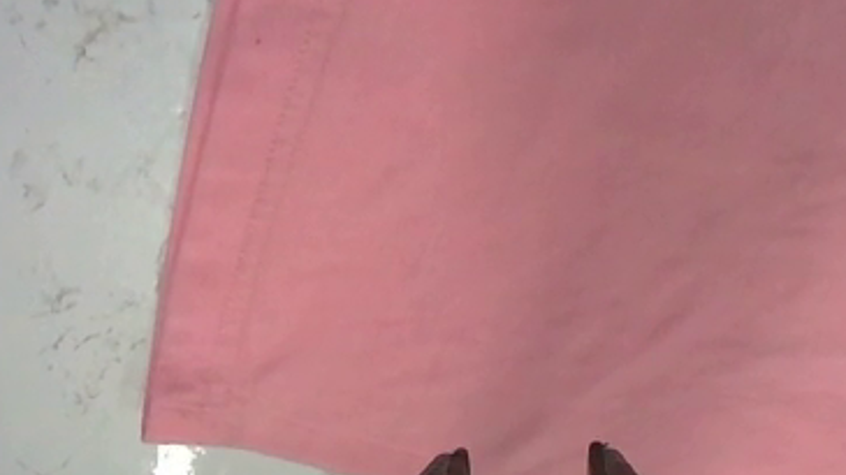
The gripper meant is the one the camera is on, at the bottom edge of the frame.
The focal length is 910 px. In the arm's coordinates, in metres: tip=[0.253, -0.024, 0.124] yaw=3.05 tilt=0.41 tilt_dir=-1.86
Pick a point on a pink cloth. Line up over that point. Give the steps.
Pink cloth: pixel (791, 149)
Spot straight below the gripper: (493, 231)
Error right in the image ≈ 0.081 m
Error up in the image ≈ 0.022 m
Image right, in the arm's axes = (cos(yaw), sin(yaw)) = (cos(3.05), sin(3.05)) = (-0.996, 0.091)
Image up, in the arm's axes = (-sin(yaw), cos(yaw)) = (-0.091, -0.996)
Move = error right × image right + error up × image up = 0.081 × (-0.996, 0.091) + 0.022 × (-0.091, -0.996) = (-0.083, -0.015) m
New position = tip + move = (0.253, -0.024) + (-0.083, -0.015) = (0.170, -0.039) m
Length of the move = √((-0.083)² + (-0.015)²) = 0.084 m
Already lined up (within 0.02 m)? 0.084 ≥ 0.02, so no
